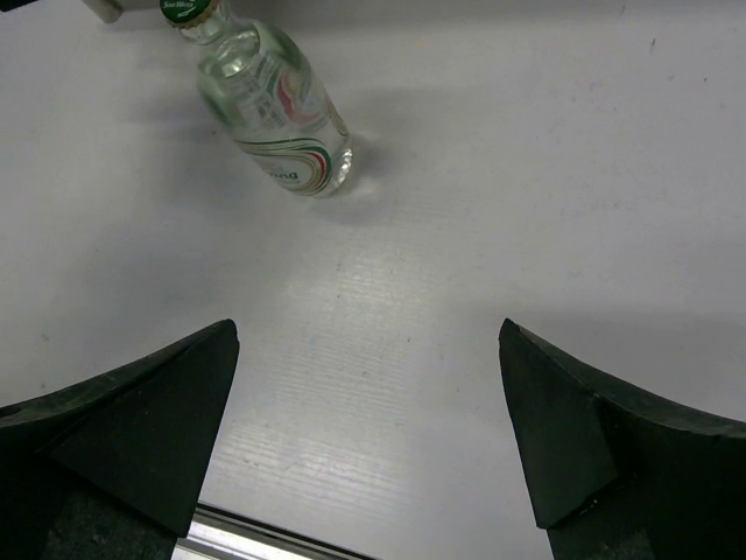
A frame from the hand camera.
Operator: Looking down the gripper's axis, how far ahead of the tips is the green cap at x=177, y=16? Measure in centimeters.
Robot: 13.4
